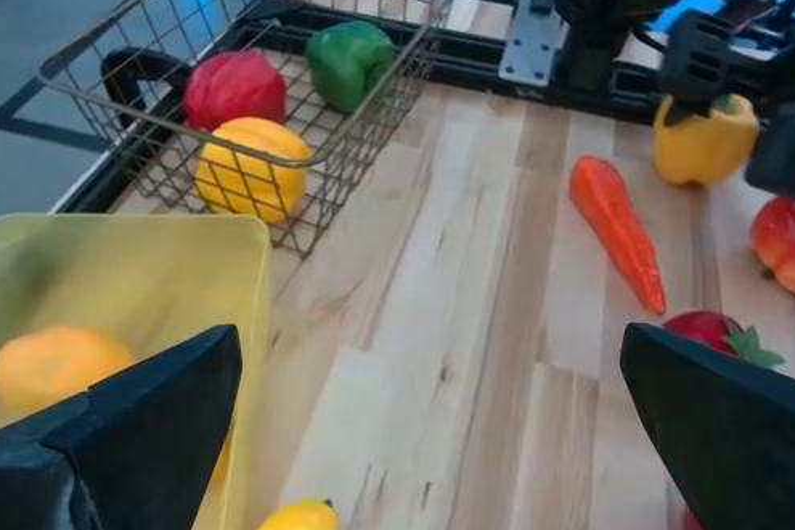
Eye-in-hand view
<question>Is the long orange plastic carrot or the green pepper seen at column 349, row 53 located farther from the gripper's fingertips?</question>
<answer>the green pepper</answer>
<question>Hey, quick one: is the yellow pepper seen at column 244, row 183 or the red pepper seen at column 235, row 87 farther from the gripper's fingertips?</question>
<answer>the red pepper</answer>
